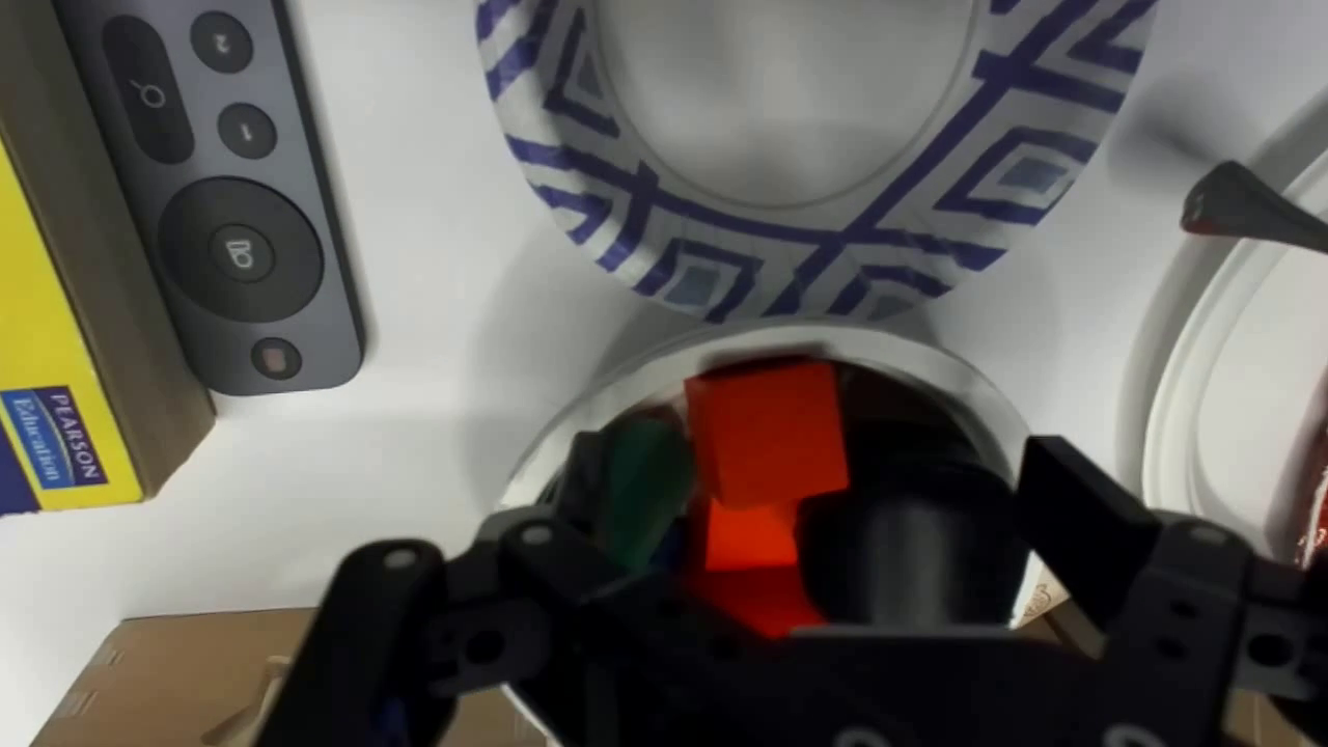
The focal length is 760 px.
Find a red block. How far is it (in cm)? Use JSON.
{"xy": [763, 408], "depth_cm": 16.7}
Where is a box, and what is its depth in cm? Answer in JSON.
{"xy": [104, 397], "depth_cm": 16.7}
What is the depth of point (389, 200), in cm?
20.0
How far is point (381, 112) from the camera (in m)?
0.190
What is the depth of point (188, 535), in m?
0.240
